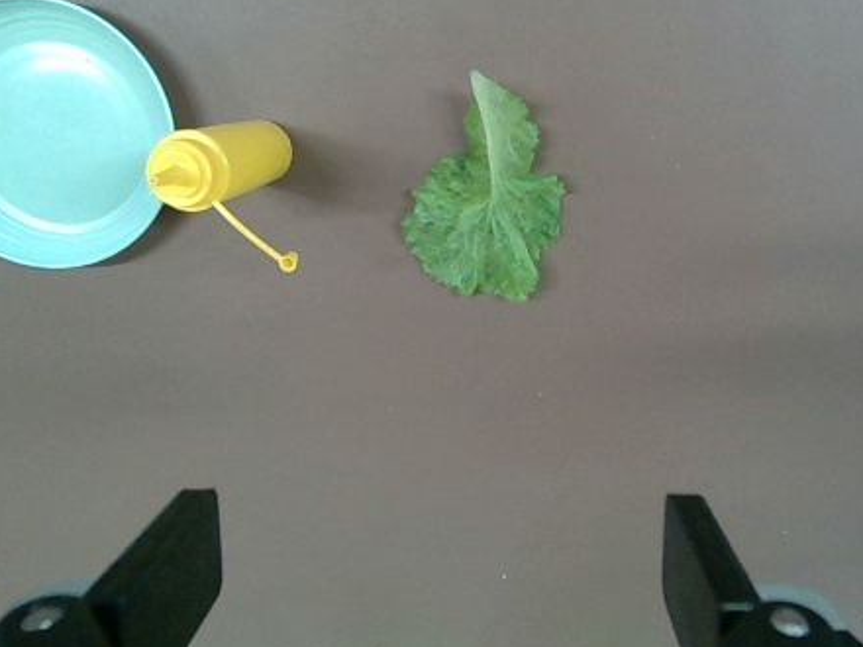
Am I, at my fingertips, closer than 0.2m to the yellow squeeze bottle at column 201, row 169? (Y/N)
N
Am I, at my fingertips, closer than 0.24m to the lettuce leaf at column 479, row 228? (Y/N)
N
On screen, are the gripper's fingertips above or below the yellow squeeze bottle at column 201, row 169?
below
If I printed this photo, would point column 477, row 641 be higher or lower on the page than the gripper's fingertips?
lower
